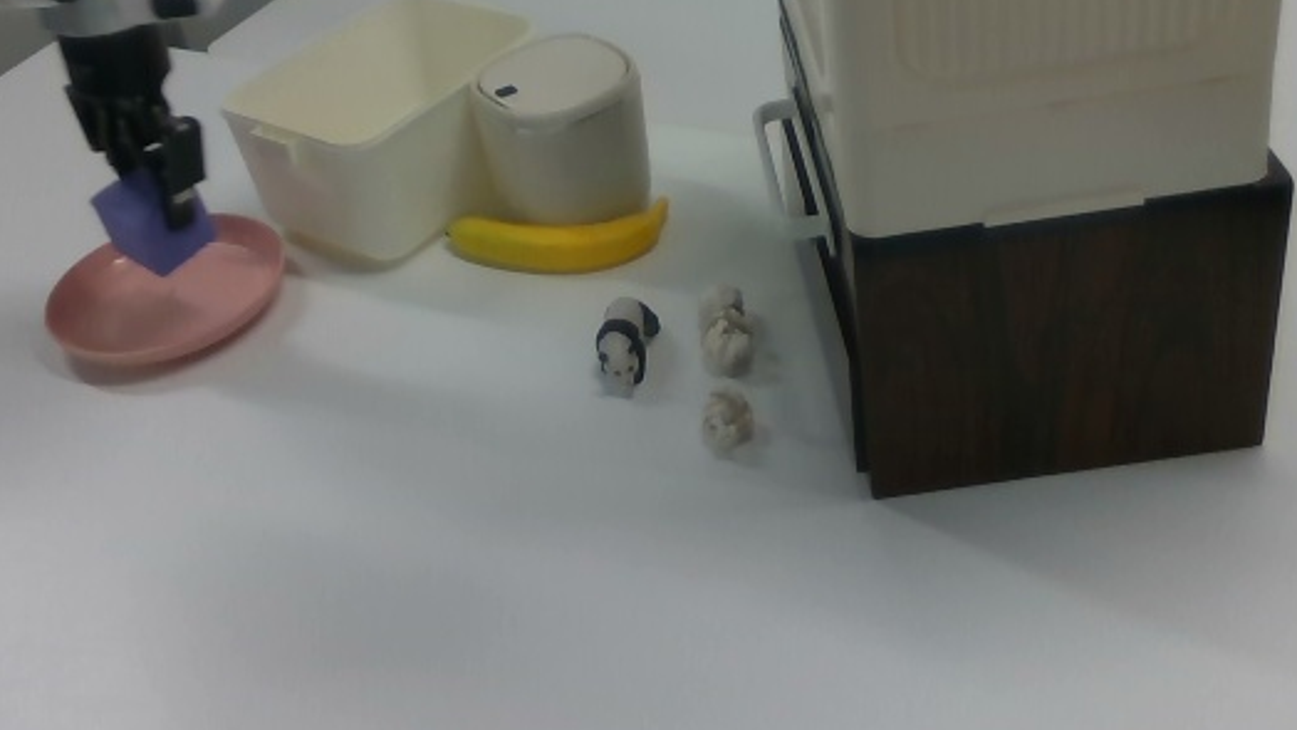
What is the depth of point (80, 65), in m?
1.096
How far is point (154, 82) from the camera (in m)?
1.119
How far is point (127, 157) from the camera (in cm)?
120.0
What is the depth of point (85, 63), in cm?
109.4
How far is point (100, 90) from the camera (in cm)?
110.4
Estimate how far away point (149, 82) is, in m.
1.115
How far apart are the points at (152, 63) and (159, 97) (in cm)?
2.8
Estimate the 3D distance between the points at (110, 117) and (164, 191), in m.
0.070
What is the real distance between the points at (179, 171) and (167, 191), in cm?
3.4
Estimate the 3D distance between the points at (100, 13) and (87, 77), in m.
0.059
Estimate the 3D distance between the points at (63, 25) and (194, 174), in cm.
14.9
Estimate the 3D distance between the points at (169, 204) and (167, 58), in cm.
11.8
